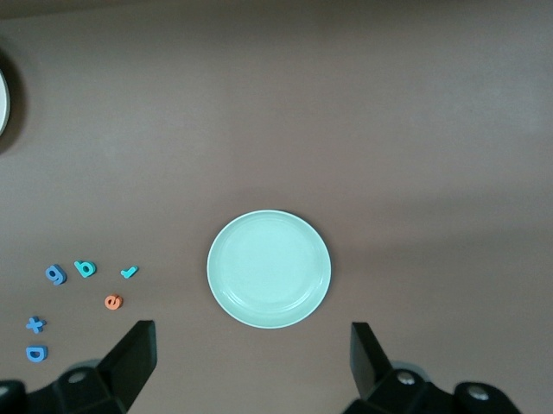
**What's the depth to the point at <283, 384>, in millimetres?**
594mm.

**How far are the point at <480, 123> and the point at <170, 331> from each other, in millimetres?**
615mm.

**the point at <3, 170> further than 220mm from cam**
Yes.

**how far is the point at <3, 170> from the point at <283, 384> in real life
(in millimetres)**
601mm.

